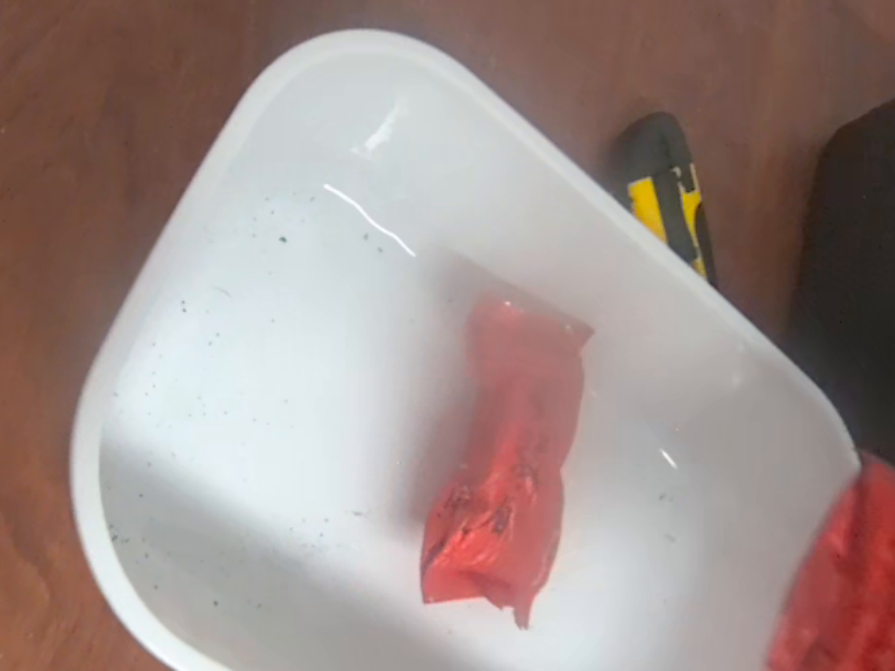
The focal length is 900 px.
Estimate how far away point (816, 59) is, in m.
0.416
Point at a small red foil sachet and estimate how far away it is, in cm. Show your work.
Position in the image: (493, 530)
Opposite edges: (479, 597), (537, 312)
Apparent size = sqrt((537 - 479)^2 + (597 - 312)^2) = 291 px
Physical size: about 9.5 cm
Distance from the camera = focal length * physical size / apparent size = 900 * 9.5 / 291 = 29.4 cm
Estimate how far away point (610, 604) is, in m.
0.334
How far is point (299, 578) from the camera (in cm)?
28.4
